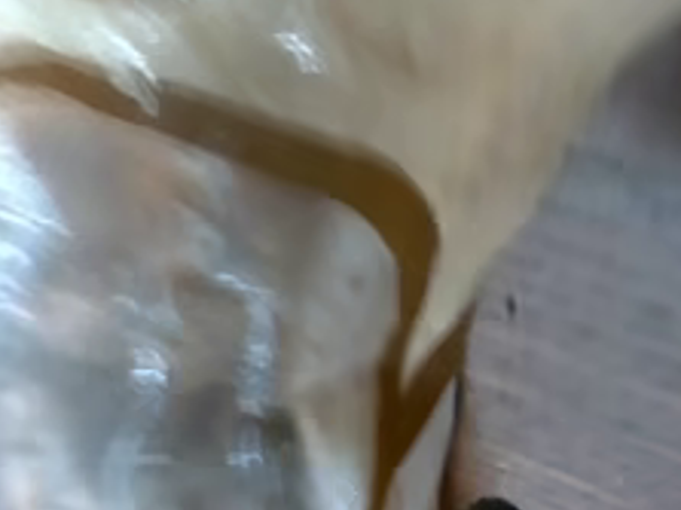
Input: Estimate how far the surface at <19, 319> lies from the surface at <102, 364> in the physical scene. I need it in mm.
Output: 13
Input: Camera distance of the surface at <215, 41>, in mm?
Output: 100
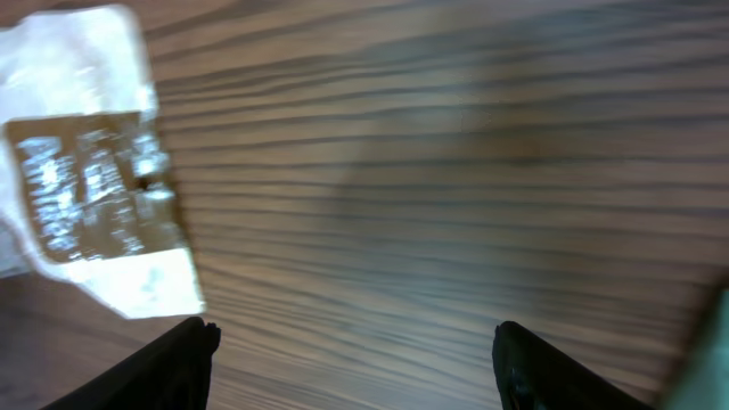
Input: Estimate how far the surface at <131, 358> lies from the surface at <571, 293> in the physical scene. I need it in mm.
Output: 142
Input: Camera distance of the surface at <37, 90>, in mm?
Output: 189
